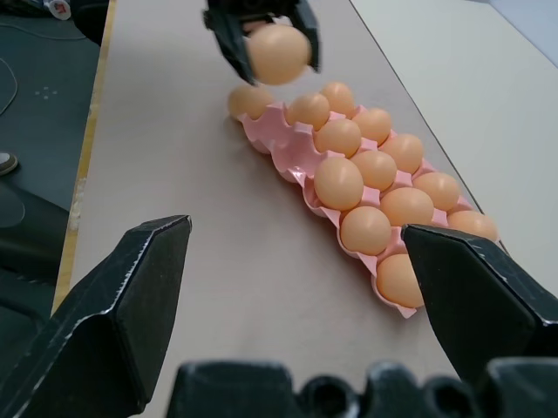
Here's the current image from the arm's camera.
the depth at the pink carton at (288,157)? 0.322 m
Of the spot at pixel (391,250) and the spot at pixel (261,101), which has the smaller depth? the spot at pixel (391,250)
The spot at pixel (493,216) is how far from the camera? 0.356 m
